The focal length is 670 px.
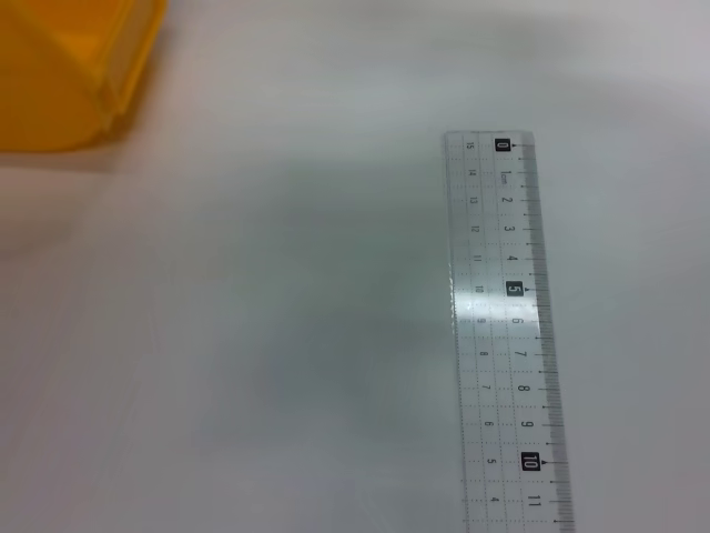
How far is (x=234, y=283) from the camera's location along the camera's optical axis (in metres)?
0.325

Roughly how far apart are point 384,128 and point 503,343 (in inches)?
6.14

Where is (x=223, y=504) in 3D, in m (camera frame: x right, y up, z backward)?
(-0.047, -0.090, -0.260)

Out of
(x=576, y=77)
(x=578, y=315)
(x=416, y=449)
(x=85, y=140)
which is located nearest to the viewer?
(x=416, y=449)

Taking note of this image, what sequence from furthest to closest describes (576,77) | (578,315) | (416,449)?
(576,77)
(578,315)
(416,449)

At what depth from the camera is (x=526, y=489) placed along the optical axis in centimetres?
26.6

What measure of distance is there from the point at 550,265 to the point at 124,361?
20.6 centimetres

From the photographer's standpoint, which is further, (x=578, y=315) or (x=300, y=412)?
(x=578, y=315)

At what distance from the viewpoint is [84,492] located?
0.858 ft

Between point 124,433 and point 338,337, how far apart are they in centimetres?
9.9

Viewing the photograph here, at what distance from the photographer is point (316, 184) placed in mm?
368

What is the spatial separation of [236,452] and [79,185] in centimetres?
17.8

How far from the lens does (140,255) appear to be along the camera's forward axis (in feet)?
1.097

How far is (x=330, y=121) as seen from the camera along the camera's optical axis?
0.401 meters

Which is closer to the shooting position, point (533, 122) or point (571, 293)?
point (571, 293)

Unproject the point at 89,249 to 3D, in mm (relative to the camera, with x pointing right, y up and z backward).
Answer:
(-127, 10, -336)

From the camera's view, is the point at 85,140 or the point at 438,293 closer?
the point at 438,293

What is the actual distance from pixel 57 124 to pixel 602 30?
0.354 m

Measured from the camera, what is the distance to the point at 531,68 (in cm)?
43.7

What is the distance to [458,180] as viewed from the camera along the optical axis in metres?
0.372

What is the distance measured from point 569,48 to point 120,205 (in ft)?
0.998

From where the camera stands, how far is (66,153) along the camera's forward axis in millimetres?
378

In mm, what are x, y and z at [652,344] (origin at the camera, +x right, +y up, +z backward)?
(138, -34, -308)
